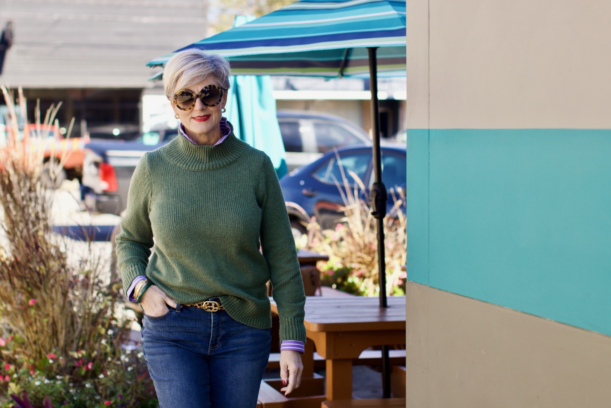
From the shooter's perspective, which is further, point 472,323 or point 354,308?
point 354,308

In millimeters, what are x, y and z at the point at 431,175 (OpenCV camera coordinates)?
(403, -90, 2195)

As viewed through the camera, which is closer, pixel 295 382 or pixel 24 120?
pixel 295 382

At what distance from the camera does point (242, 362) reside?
2.15m

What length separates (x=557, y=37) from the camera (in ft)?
5.57

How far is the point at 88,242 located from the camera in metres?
3.93

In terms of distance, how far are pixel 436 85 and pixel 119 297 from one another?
2528 mm

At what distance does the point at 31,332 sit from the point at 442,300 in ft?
8.19

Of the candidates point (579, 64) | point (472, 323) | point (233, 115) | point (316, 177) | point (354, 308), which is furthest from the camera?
point (316, 177)

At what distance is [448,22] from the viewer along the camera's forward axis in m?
2.12

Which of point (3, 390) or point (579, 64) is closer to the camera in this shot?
point (579, 64)

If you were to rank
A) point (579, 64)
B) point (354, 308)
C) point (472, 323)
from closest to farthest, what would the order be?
point (579, 64) < point (472, 323) < point (354, 308)

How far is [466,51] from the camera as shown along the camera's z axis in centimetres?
204

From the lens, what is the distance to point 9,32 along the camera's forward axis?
783 inches

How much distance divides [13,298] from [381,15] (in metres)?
2.44

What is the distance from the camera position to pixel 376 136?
3672 mm

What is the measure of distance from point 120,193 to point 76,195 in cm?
286

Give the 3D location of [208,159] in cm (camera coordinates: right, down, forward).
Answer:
(-31, -14, 221)

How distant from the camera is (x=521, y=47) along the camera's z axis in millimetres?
1826

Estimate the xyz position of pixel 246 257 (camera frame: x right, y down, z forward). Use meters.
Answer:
(-0.19, 0.17, 2.19)

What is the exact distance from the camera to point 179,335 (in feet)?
6.97

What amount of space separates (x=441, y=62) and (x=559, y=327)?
89 centimetres

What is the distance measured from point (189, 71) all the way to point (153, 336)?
83 centimetres
